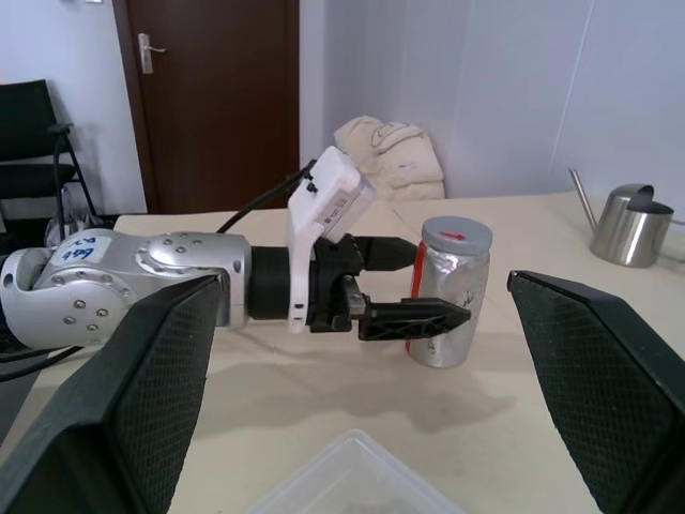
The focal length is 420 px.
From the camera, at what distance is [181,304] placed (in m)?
0.08

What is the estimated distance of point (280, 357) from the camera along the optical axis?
13.61 inches

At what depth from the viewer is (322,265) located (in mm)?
251

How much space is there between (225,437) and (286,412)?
4.3 cm

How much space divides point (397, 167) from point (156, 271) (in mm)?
873

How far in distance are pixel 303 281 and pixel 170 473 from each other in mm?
180

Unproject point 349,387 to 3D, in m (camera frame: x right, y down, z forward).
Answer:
(0.013, 0.103, 0.317)

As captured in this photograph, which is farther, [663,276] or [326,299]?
[663,276]

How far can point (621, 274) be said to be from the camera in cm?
51.3

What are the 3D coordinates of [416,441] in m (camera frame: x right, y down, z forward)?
(0.055, 0.124, 0.273)

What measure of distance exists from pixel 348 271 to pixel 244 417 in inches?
4.90

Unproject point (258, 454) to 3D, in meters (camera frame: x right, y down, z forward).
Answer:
(-0.045, 0.126, 0.258)

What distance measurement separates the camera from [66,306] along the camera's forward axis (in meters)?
0.22

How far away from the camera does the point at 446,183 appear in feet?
3.76

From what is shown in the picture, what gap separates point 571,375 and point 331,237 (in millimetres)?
185

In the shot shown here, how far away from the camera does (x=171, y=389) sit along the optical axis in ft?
0.23

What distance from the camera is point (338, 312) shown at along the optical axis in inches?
10.00

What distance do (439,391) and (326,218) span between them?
6.60 inches

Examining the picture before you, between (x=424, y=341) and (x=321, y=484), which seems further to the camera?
(x=424, y=341)

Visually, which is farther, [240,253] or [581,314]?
[240,253]

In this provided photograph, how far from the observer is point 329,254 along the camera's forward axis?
0.837 feet

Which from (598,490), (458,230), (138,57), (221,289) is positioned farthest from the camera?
(138,57)

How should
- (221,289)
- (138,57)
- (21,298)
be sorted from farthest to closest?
1. (138,57)
2. (21,298)
3. (221,289)
